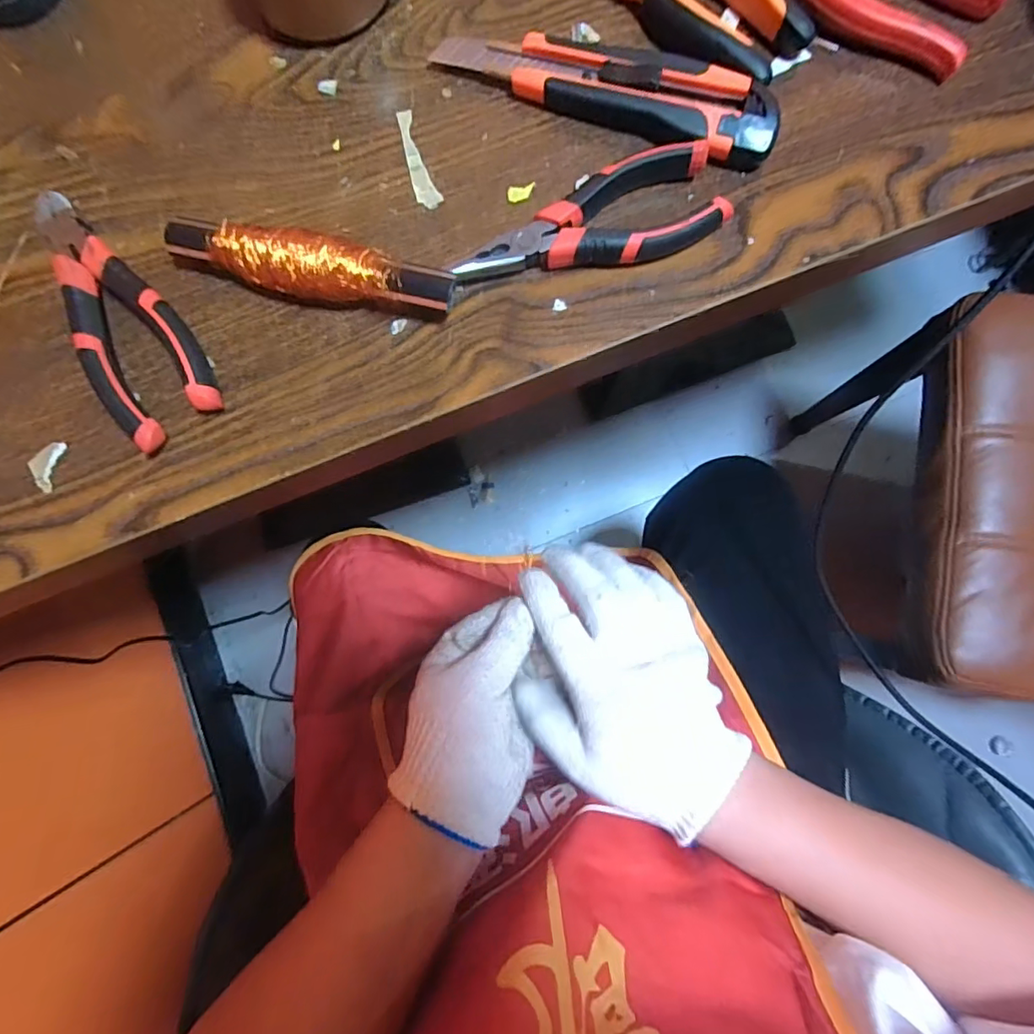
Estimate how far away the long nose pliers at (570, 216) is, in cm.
27.7
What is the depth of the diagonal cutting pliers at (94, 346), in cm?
27.9
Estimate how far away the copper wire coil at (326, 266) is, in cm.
27.7
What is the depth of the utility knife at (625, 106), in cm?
28.1
